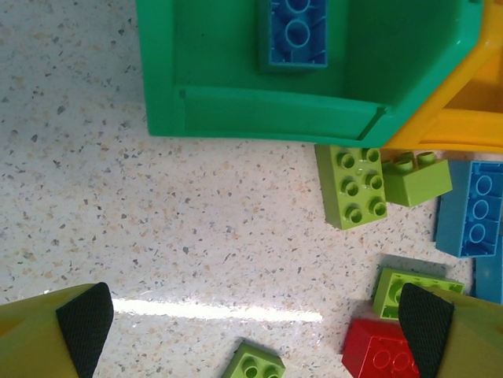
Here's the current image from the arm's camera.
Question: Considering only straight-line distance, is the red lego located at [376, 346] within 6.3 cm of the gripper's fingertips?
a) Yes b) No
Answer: b) No

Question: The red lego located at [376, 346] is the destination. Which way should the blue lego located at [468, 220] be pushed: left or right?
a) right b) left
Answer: b) left

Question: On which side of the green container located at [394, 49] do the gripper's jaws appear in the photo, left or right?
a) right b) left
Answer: b) left

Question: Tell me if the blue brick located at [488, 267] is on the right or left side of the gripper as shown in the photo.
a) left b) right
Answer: b) right

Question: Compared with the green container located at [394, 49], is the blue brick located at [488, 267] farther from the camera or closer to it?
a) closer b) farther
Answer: b) farther

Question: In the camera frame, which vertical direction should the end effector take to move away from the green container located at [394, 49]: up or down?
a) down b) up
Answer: a) down

